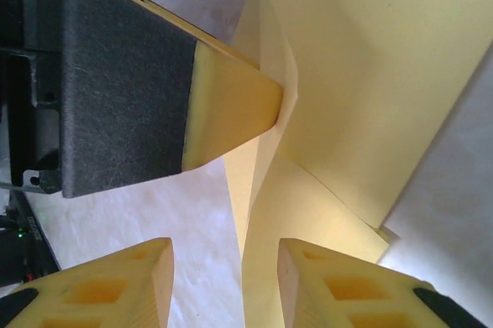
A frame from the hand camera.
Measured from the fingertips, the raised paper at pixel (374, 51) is 0.082 m away.
